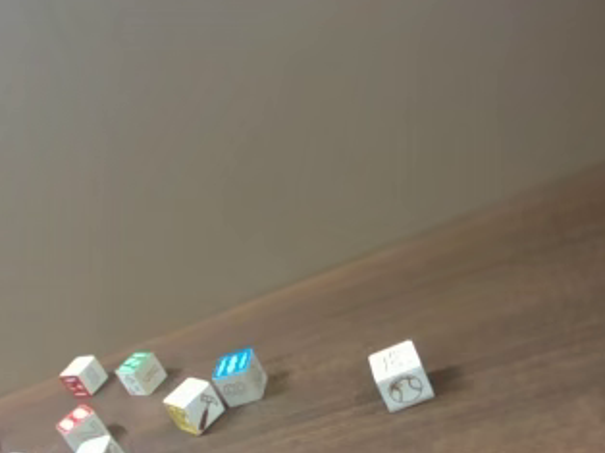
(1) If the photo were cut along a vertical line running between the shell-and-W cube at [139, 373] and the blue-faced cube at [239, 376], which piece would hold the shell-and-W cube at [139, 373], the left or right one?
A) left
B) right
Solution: A
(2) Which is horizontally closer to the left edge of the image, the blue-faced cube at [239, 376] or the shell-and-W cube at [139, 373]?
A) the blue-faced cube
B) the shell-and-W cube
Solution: B
